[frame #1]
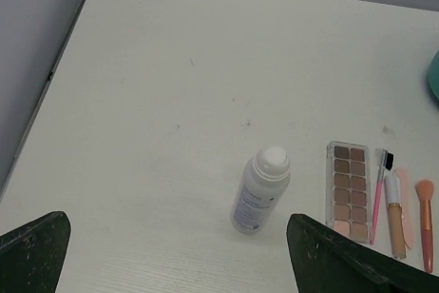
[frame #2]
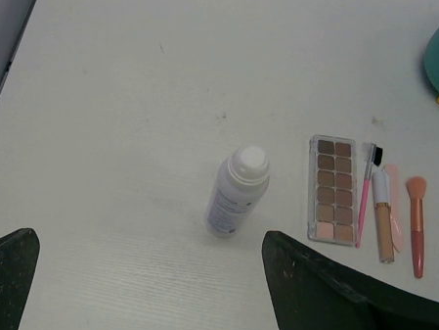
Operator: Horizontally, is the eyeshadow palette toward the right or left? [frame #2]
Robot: Right
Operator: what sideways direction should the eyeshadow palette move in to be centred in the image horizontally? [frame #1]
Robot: Left
